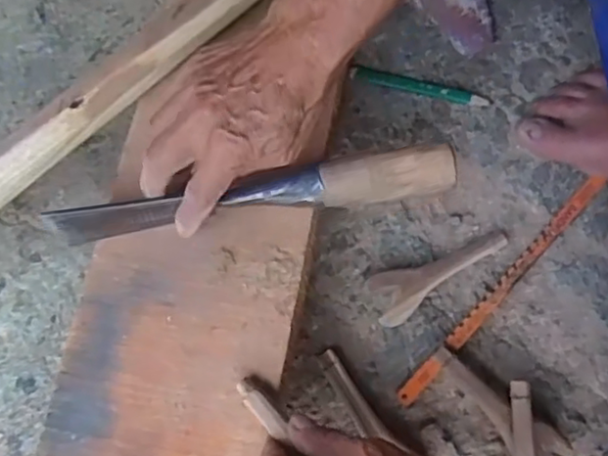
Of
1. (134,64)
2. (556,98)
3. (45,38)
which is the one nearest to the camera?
(134,64)

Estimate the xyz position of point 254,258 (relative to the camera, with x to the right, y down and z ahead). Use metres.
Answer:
(-0.035, 0.021, 0.465)

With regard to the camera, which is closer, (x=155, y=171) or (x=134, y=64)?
(x=155, y=171)

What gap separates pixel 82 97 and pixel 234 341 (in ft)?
0.709

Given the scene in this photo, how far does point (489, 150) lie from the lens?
552 mm

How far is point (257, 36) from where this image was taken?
40.7cm

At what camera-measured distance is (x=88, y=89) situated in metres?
0.492

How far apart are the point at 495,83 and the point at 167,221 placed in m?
0.310

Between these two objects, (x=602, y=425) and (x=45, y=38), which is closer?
(x=602, y=425)

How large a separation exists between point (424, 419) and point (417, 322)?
0.239 ft

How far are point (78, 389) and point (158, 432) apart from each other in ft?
0.201

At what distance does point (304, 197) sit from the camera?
45.0cm

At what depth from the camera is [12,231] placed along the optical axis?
0.545 metres

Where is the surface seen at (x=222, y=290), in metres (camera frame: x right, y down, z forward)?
(-0.056, 0.043, 0.460)

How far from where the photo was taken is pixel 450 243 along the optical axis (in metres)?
0.535

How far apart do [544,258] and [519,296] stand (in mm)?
37

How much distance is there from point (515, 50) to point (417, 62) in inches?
3.51

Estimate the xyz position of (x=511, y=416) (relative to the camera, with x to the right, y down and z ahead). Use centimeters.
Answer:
(15.3, 13.8, 47.6)

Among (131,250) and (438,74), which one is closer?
(131,250)

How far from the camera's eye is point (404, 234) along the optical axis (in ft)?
1.754

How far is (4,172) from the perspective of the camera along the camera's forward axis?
1.606 feet

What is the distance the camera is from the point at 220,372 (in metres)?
0.442

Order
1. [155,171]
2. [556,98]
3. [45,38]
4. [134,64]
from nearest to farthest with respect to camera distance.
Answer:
1. [155,171]
2. [134,64]
3. [556,98]
4. [45,38]
